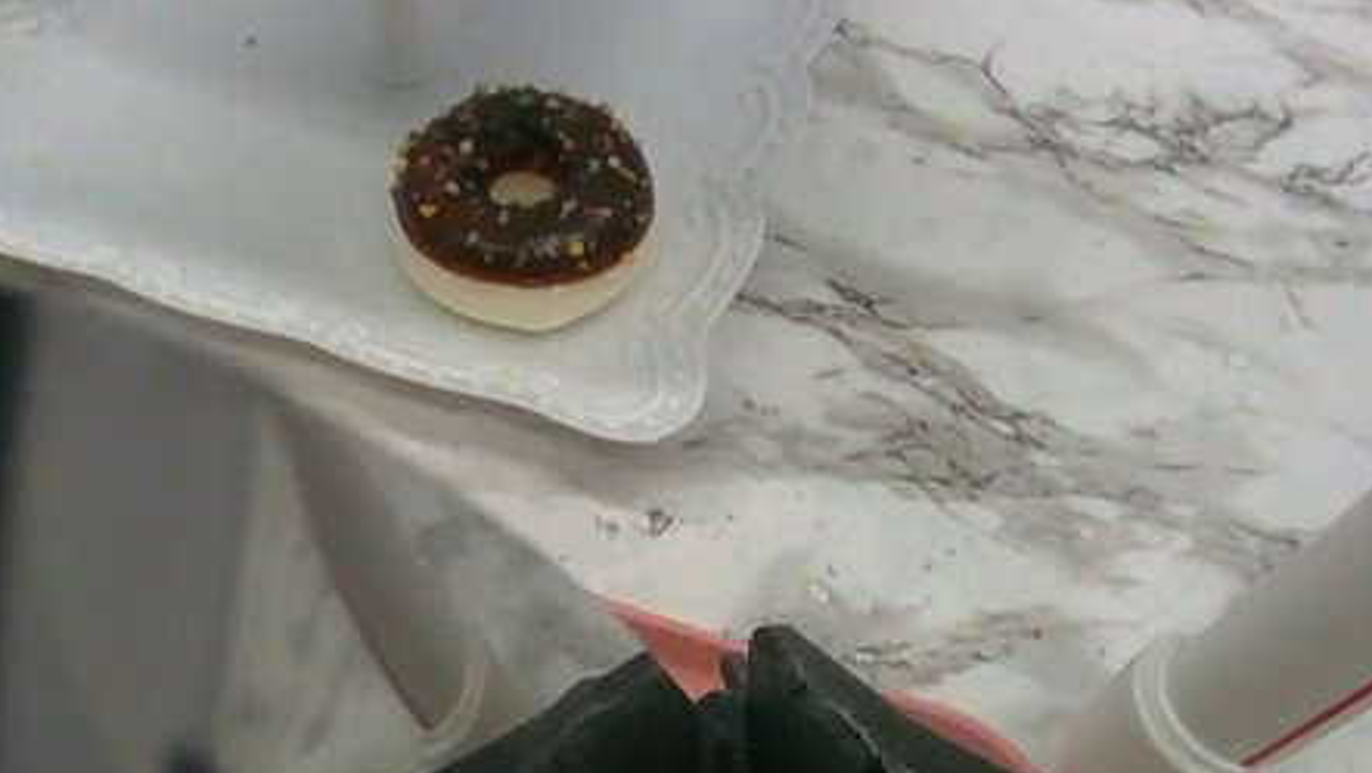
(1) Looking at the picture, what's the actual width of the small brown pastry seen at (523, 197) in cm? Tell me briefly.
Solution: To fit around the small brown pastry seen at (523, 197), the fingers should spread 6.4 cm.
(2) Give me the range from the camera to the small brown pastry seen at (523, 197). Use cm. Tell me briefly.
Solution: The camera sees the small brown pastry seen at (523, 197) at a depth of 31.5 cm.
